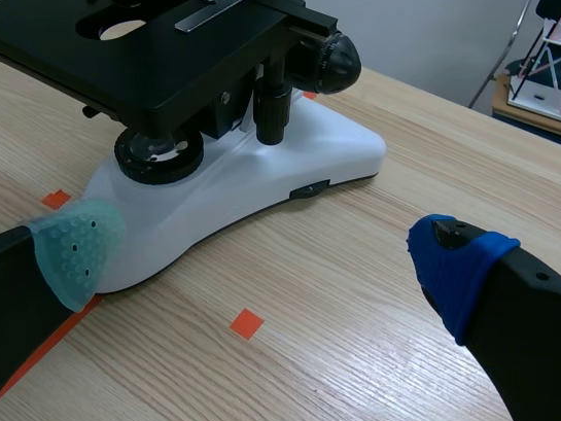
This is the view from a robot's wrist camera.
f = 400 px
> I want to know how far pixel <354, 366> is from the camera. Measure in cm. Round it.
The camera is 29 centimeters from pixel <354, 366>.
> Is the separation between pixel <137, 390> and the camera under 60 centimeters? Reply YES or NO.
YES.
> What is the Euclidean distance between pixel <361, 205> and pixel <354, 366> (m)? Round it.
Somewhere around 0.16 meters.
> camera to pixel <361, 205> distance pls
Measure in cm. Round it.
The camera is 39 centimeters from pixel <361, 205>.
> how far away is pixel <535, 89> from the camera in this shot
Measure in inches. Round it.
Close to 41 inches.
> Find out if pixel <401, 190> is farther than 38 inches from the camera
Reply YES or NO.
NO.
